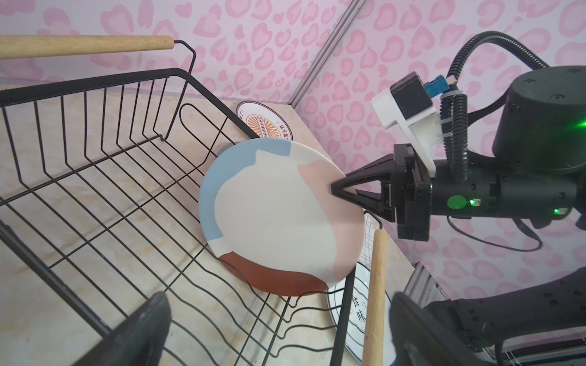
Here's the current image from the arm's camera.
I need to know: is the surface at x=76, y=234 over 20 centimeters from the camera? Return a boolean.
true
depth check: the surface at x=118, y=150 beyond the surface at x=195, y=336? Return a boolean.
true
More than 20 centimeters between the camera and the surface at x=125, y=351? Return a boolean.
false
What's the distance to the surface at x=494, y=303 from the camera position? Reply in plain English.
Maybe 41.9 centimeters.
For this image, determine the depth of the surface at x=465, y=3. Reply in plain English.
Roughly 62.1 centimeters.
